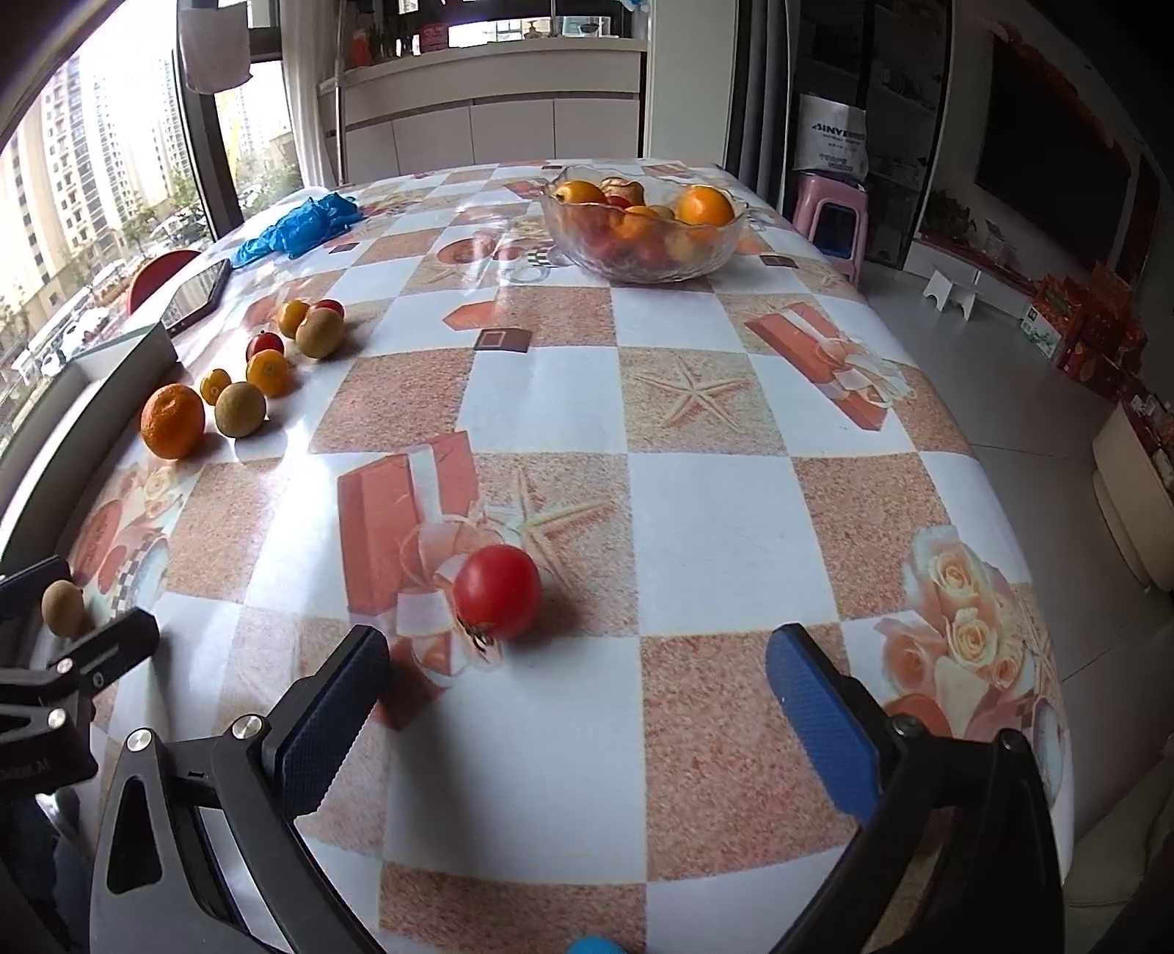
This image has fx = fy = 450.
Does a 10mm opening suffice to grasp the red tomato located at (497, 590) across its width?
No.
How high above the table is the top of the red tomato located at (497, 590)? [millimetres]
20mm.
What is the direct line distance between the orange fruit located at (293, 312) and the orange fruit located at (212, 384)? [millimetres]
62mm.
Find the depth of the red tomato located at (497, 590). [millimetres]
104mm.
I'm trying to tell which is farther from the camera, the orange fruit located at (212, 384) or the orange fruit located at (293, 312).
The orange fruit located at (293, 312).
